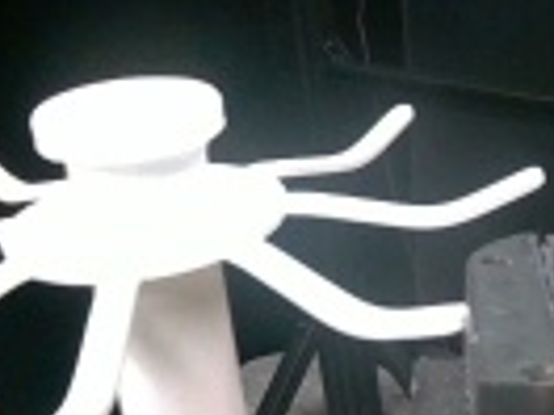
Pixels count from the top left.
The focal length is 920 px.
| d(the crown at 140,207, pixel 283,77) | 1.4 m |
| pixel 207,18 depth (from camera) | 1.5 m |
| pixel 144,27 distance from lens | 1.4 m |
| distance between pixel 190,308 and pixel 509,44 | 1.3 m |
| viewer distance to pixel 455,69 | 1.5 m |
